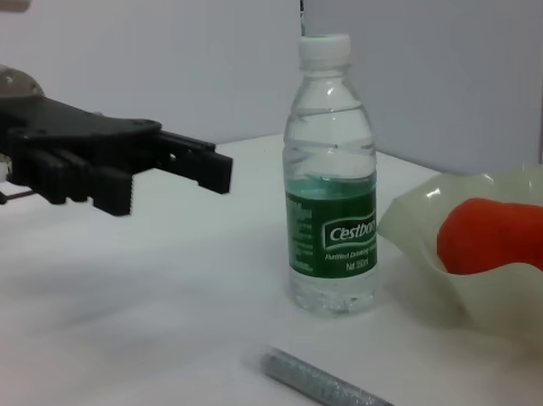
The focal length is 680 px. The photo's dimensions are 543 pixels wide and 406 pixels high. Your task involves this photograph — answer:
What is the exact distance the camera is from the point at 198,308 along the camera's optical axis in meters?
0.471

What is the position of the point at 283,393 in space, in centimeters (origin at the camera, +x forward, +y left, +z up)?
(37.0, -0.7, -10.2)

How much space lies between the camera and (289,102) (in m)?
0.955

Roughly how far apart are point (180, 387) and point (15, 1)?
0.241 metres

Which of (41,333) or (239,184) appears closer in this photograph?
(41,333)

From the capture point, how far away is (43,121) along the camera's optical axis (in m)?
0.351

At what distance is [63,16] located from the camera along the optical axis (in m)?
0.809

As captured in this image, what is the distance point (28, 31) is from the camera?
2.622 feet

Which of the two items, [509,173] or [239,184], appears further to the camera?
[239,184]

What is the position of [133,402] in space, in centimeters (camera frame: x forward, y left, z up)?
(37.2, 7.4, -10.7)

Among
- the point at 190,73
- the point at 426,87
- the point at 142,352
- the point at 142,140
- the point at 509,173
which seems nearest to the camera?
the point at 142,140

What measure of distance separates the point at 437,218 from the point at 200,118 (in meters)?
0.478

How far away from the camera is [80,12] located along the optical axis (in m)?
0.815

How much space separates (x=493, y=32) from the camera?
639 mm

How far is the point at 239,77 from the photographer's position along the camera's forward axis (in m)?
0.917

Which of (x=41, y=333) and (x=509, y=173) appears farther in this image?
(x=509, y=173)

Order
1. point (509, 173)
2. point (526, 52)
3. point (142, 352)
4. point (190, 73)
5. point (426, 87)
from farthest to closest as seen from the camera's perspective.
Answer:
point (190, 73)
point (426, 87)
point (526, 52)
point (509, 173)
point (142, 352)

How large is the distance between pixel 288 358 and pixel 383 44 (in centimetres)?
50.6

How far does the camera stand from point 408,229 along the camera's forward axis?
1.534ft

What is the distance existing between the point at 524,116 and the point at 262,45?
399 mm

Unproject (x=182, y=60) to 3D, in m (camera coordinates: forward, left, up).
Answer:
(0.879, 0.115, 0.185)

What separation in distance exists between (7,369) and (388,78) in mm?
538

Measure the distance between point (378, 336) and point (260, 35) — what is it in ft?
1.915
